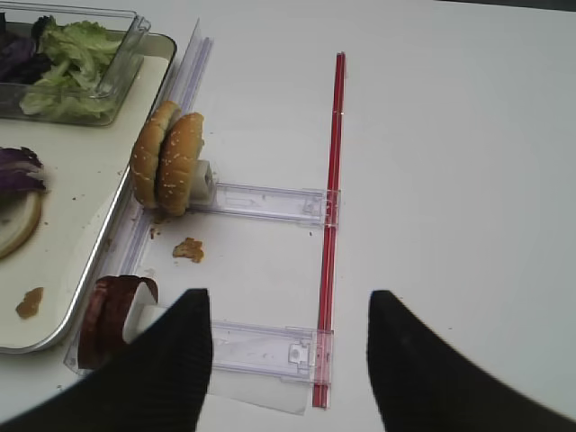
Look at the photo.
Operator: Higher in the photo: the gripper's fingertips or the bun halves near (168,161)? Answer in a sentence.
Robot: The bun halves near (168,161) is higher in the photo.
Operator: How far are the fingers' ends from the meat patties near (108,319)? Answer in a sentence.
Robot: From the end effector fingertips to the meat patties near (108,319) it is 20.5 cm.
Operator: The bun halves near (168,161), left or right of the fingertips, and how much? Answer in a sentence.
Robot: I need to move sideways to line up with the bun halves near (168,161), and the move is 8.9 cm to the left.
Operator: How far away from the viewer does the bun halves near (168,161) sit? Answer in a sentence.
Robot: The distance from the camera to the bun halves near (168,161) is 32.8 cm.
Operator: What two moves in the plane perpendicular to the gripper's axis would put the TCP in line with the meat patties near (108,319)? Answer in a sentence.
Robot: Move the gripper 11.5 cm to the left and 10.6 cm down.
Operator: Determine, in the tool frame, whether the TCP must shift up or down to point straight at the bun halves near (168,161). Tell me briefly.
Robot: You'd move down.
